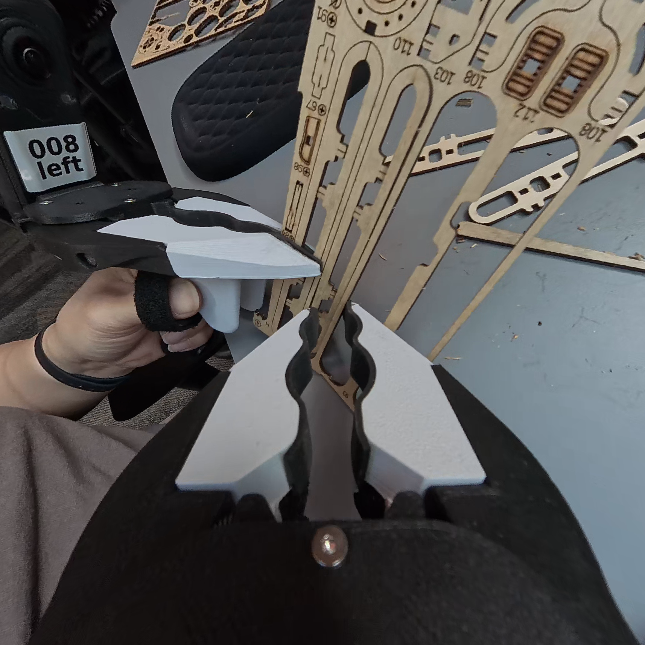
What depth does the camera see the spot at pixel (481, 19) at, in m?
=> Depth: 0.080 metres.
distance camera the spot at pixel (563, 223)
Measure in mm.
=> 151 millimetres.
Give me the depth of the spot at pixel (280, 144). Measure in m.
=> Its depth is about 0.241 metres.
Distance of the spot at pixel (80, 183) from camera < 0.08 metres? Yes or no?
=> No.
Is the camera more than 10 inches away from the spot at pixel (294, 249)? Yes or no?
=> No.
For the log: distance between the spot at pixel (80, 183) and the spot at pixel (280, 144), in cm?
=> Looks like 13.4 centimetres.
